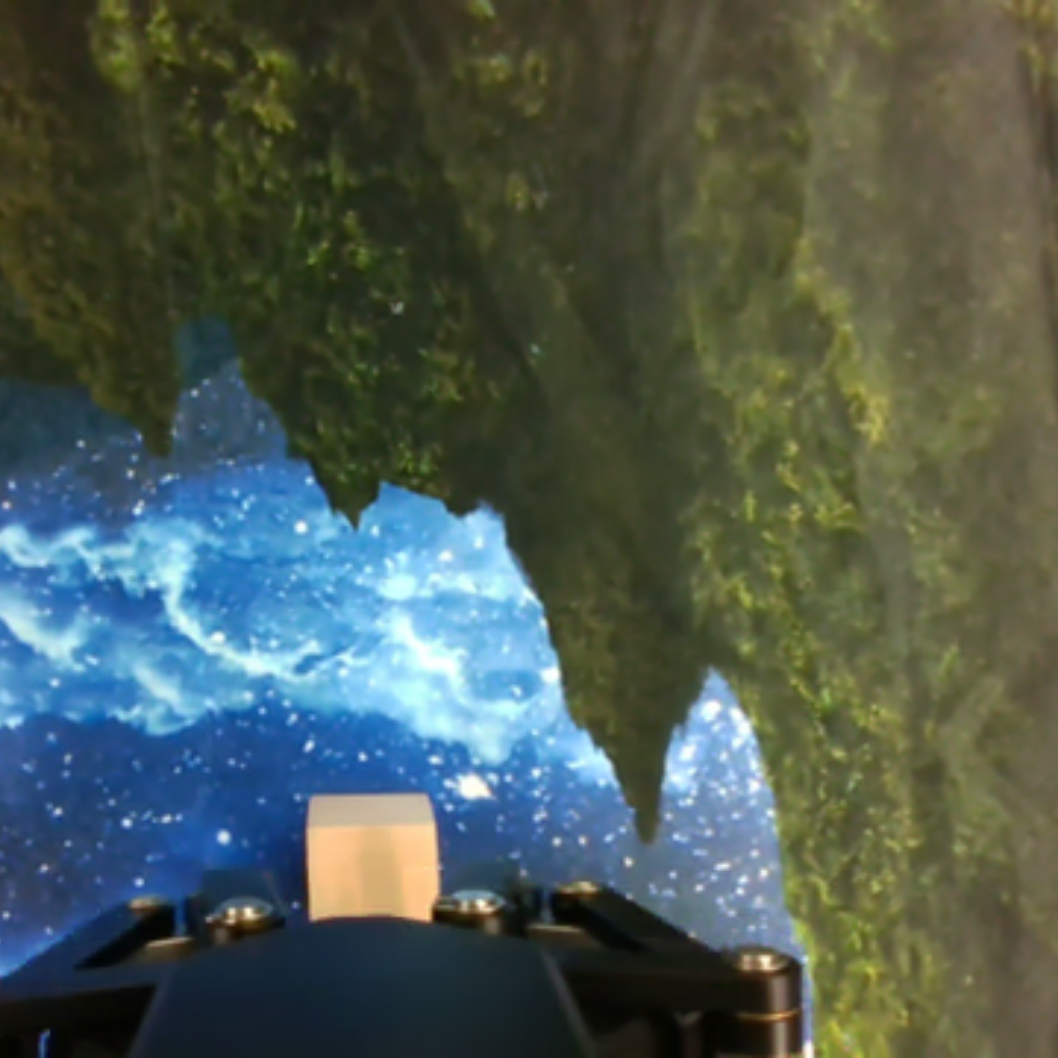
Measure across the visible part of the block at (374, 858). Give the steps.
Actual size ≈ 3.0 cm
Endpoints: (307, 858), (439, 858)
Size in the image = 439 - 307 = 132 px
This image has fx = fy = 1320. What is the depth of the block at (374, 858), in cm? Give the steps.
Depth = focal length · actual size / size in the image = 1320 · 3.0 / 132 = 30.0 cm
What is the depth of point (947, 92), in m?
0.32
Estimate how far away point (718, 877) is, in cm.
33.2
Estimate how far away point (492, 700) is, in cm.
32.9
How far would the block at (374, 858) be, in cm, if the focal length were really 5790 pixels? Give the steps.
Depth = focal length · actual size / size in the image = 5790 · 3.0 / 132 = 131.6 cm
